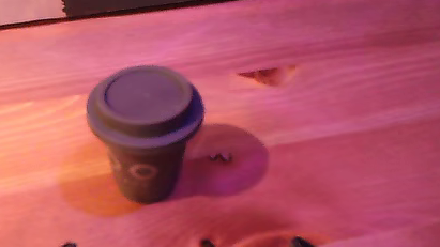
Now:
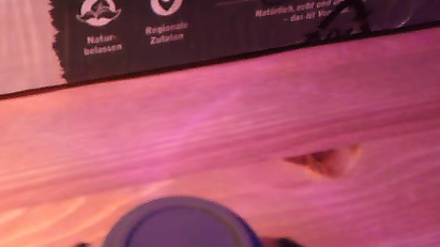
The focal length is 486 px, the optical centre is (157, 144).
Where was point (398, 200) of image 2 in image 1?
[321, 101]
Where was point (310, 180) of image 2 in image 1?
[255, 87]
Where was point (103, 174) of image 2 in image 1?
[94, 81]
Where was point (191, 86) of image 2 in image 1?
[168, 22]
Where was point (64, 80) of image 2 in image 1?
[64, 14]
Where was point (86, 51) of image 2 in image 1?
out of view
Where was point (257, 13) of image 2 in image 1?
out of view
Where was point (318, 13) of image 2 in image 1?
out of view
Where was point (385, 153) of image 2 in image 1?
[317, 71]
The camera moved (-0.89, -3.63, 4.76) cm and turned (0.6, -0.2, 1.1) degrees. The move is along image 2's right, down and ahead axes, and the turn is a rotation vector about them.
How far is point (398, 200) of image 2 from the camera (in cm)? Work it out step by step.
In image 1: (321, 101)
Lens distortion: small
Without the rotation = (321, 101) rotated by (-0.6, 0.2, -1.1) degrees = (322, 103)
Shift in y = 103 - 200 = -97 px
Pixels from centre = 103 - 144 = -41 px
Depth = (focal length * move down - pixels from centre * move ahead) / shift = (486 * (-3.63) - (-41) * 4.76) / (-97) = (-1764.18 - (-195.16)) / (-97) = -1569.02 / (-97) = 16.2 cm
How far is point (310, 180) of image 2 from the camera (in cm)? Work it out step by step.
In image 1: (255, 87)
Lens distortion: small
Without the rotation = (255, 87) rotated by (-0.6, 0.2, -1.1) degrees = (256, 90)
Shift in y = 90 - 180 = -90 px
Pixels from centre = 90 - 144 = -54 px
Depth = (focal length * move down - pixels from centre * move ahead) / shift = (486 * (-3.63) - (-54) * 4.76) / (-90) = (-1764.18 - (-257.04)) / (-90) = -1507.14 / (-90) = 16.7 cm
